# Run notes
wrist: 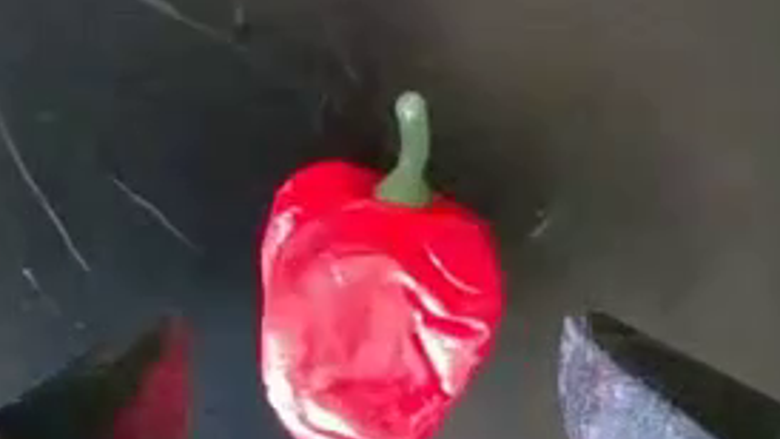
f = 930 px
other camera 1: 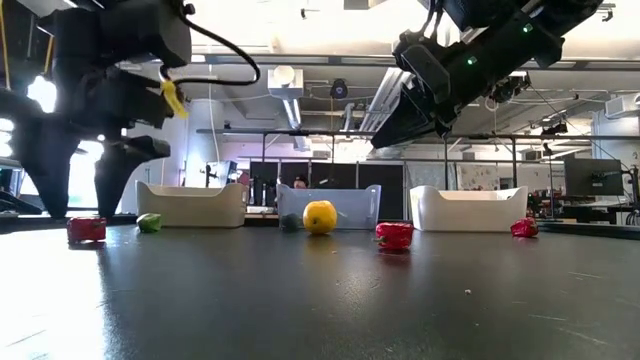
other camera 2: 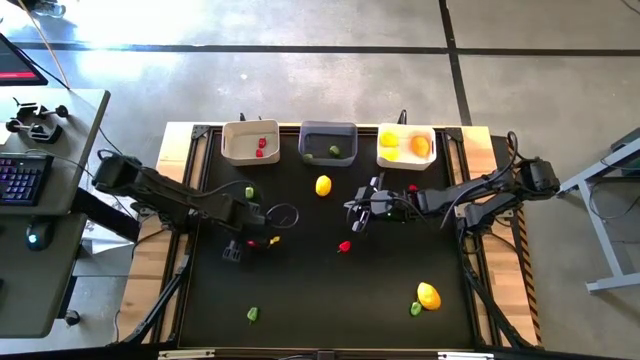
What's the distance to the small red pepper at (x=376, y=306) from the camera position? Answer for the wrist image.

95 millimeters.

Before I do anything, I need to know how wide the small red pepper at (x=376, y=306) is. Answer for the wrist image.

28 millimeters.

